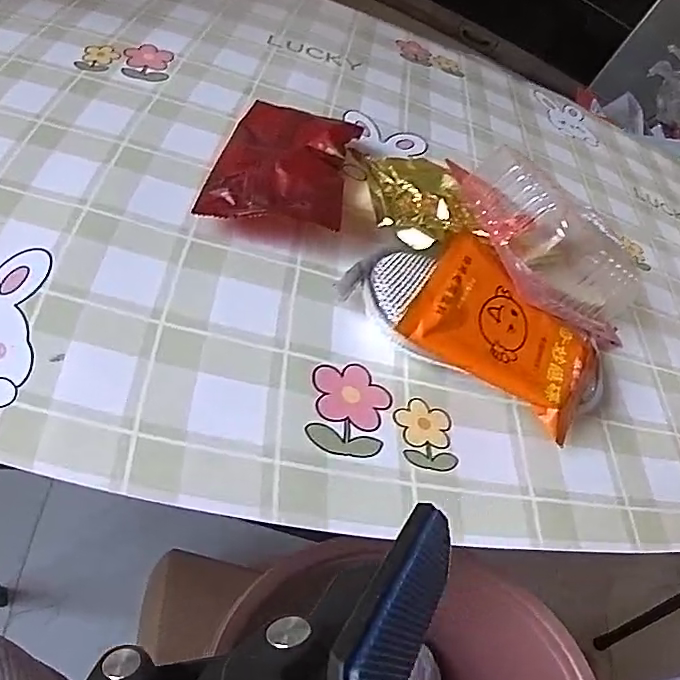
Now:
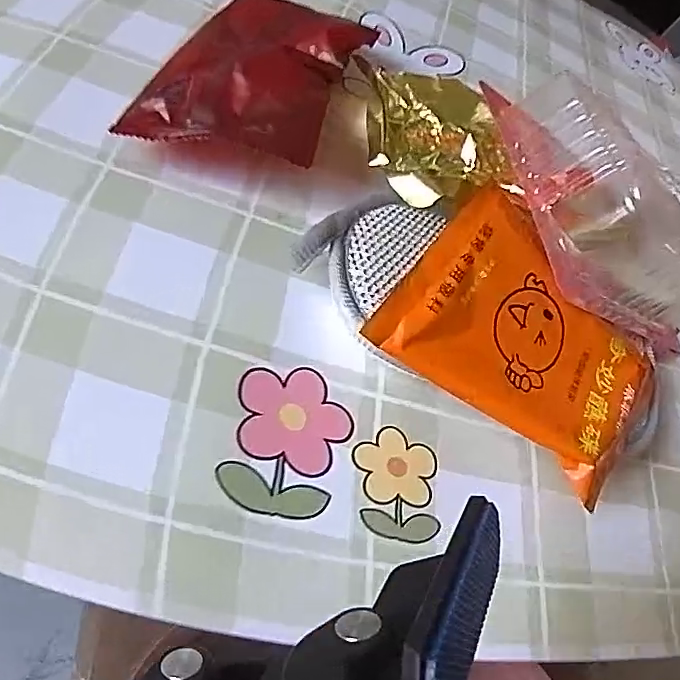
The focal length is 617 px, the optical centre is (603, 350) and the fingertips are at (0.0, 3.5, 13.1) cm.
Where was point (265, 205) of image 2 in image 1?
[308, 259]
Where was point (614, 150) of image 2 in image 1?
[546, 197]
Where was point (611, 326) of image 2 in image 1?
[560, 321]
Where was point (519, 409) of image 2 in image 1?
[503, 373]
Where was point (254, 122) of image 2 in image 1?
[296, 201]
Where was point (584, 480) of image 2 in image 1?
[552, 422]
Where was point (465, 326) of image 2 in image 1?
[461, 322]
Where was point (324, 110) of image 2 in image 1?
[342, 190]
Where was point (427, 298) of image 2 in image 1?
[434, 306]
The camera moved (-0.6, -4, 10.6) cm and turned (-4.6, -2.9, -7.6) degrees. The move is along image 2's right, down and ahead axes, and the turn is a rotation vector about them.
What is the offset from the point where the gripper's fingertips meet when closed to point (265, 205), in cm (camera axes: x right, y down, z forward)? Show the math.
In image 1: (308, 259)
Lens distortion: too large to triangulate
Estimated depth ≈ 21.7 cm
Right of the camera ≈ -13.7 cm
Down from the camera ≈ -5.9 cm
From the fingertips = (right, down, depth) - fingertips = (-13.7, -5.9, 21.7) - (0.0, 3.5, 13.1) = (-13.7, -9.4, 8.6) cm
Between the fingers? no
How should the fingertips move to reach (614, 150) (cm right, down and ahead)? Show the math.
In image 1: (546, 197)
Lens distortion: small
Corrected for the turn = (546, 197) rotated by (4.6, 2.9, 7.6) degrees = (601, 140)
Parallax in x = 601 - 614 = -13 px
Pixels from centre = 601 - 603 = -2 px
Depth = (focal length · move right - pixels from centre · move ahead) / parallax = (617 · (-0.6) - (-2) · 10.6) / (-13) = (-370.2 - (-21.2)) / (-13) = -349 / (-13) = 26.8 cm
Right of the camera ≈ 0.5 cm
Down from the camera ≈ -9.0 cm
From the fingertips = (right, down, depth) - fingertips = (0.5, -9.0, 26.8) - (0.0, 3.5, 13.1) = (0.5, -12.5, 13.7) cm
Between the fingers? no
